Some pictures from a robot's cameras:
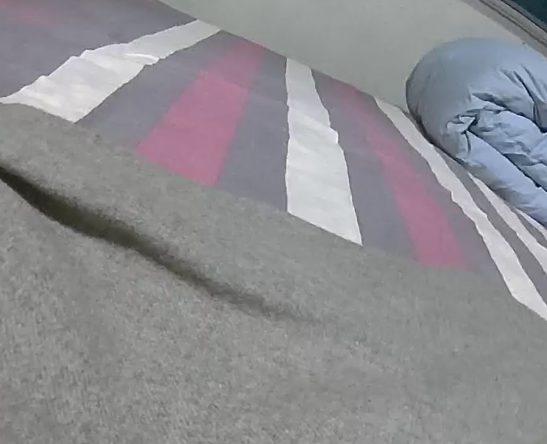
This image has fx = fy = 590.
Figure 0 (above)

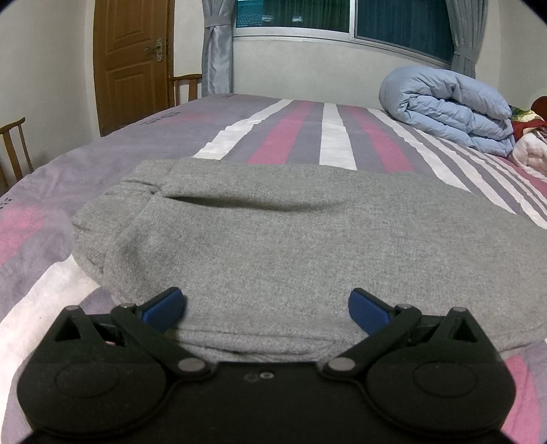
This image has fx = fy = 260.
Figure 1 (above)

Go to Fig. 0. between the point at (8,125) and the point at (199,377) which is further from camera The point at (8,125)
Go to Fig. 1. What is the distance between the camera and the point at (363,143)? 17.7 inches
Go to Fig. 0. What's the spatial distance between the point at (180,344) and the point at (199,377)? 0.5 inches
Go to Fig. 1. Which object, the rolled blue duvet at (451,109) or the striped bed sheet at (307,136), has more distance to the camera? The rolled blue duvet
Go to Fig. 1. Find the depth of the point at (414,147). 18.2 inches
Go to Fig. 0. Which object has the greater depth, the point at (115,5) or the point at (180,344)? The point at (115,5)
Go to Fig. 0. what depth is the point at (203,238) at 8.7 inches
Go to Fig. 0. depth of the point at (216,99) 21.8 inches
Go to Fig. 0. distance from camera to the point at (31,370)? 5.5 inches
